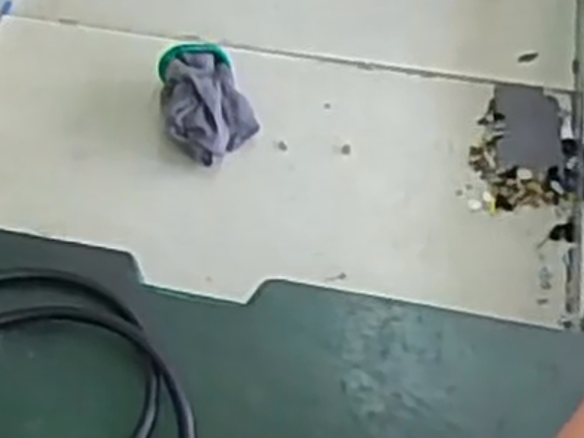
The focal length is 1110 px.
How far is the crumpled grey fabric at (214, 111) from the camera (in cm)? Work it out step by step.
Edges: (208, 43), (208, 166)
Actual size ≈ 10.1 cm
Apparent size = 166 − 43 = 123 px
Distance from the camera = focal length × actual size ÷ apparent size = 1110 × 10.1 ÷ 123 = 91.1 cm
